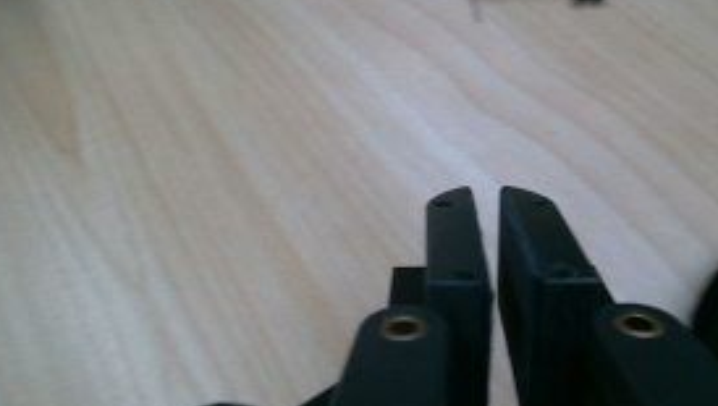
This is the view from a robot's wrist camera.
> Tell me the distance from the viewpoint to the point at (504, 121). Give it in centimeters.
16.9
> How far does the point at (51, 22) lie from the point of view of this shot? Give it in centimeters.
21.1
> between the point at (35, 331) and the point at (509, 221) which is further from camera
point at (35, 331)
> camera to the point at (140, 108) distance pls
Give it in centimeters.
18.7
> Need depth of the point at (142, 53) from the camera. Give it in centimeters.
19.8
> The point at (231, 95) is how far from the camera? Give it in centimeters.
18.5
